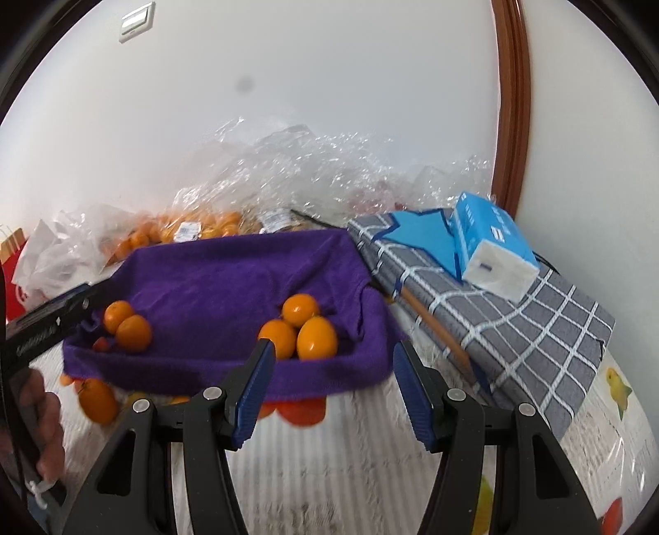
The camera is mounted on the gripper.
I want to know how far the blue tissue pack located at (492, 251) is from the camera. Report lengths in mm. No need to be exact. 221
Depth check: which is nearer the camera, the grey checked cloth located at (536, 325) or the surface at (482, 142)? grey checked cloth located at (536, 325)
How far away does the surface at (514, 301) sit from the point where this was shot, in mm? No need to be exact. 242
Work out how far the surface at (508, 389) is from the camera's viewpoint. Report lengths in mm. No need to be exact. 139
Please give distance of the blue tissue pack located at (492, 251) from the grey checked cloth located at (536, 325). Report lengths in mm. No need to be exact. 99
